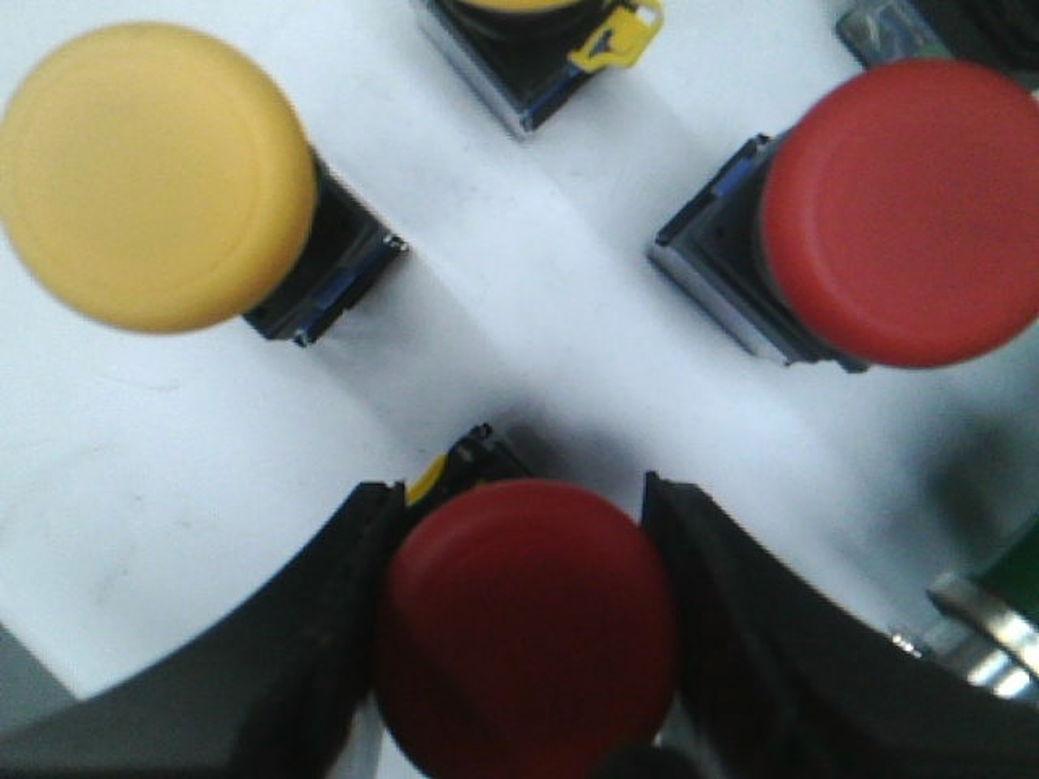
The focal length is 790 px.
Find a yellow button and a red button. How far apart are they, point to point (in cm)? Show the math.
Yellow button: at (159, 187), depth: about 9.5 cm
Red button: at (900, 203), depth: about 9.6 cm
Offset in the image plane: about 8.8 cm
Depth offset = 9.6 - 9.5 = 0.1 cm
Distance = sqrt(offset in the image plane^2 + depth offset^2) = sqrt(8.8^2 + 0.1^2) = 8.8 cm
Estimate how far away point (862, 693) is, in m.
0.067
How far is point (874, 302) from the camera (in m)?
0.096
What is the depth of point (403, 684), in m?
0.095
